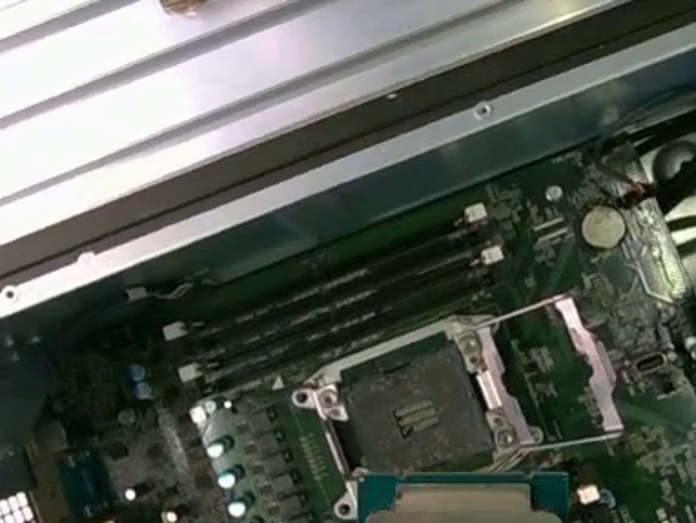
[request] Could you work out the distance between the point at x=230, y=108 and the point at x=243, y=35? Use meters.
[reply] Straight line: 0.039 meters.
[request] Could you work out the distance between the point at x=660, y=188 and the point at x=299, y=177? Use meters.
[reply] Straight line: 0.220 meters.
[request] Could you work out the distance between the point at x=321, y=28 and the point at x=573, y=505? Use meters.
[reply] Straight line: 0.265 meters.
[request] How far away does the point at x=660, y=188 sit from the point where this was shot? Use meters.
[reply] It's about 0.342 meters away.
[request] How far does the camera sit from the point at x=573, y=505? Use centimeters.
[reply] Roughly 31.3 centimeters from the viewpoint.
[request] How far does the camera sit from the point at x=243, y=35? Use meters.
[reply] Maybe 0.383 meters.
